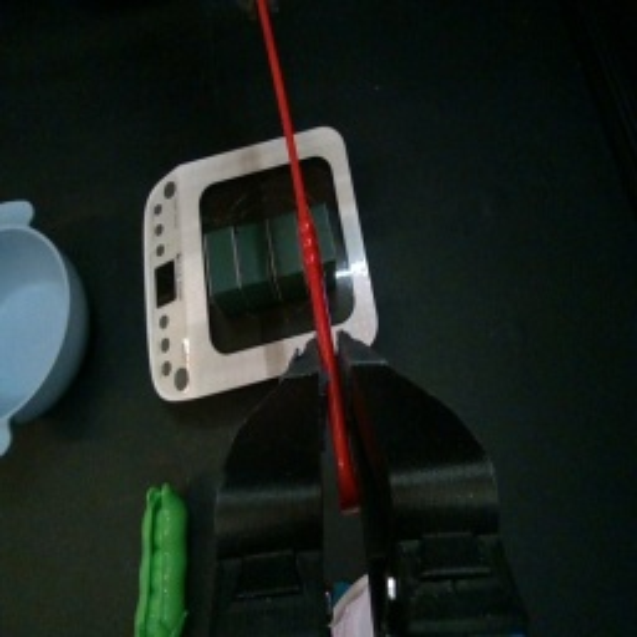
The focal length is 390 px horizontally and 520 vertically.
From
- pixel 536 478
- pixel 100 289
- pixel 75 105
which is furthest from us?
pixel 75 105

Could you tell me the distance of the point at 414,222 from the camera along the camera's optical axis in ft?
1.11

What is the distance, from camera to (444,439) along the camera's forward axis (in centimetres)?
8.1

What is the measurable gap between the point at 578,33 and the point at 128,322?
1.523ft

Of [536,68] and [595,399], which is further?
[536,68]

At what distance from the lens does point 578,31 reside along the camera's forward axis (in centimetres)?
36.8

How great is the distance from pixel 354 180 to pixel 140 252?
0.20m

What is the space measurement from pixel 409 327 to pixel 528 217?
127mm

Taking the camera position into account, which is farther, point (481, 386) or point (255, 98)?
point (255, 98)

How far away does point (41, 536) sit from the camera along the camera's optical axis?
0.30 meters

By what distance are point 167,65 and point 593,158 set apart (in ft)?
1.37

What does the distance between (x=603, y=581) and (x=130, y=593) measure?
0.34 metres

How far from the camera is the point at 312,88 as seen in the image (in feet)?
1.26

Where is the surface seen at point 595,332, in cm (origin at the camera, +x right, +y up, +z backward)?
(21.7, -0.7, -30.2)

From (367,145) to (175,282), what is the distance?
0.20 metres

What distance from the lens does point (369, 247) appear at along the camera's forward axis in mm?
338

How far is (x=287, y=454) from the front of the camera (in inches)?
3.14

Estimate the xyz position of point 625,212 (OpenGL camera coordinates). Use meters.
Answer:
(0.257, 0.067, -0.323)

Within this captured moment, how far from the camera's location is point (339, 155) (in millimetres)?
331

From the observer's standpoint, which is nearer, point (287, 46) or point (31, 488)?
point (31, 488)

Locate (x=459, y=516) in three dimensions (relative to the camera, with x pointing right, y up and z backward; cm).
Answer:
(2.6, -2.7, -7.2)

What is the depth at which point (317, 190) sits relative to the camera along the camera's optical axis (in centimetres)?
33.0

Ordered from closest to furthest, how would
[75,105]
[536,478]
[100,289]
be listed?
[536,478] < [100,289] < [75,105]
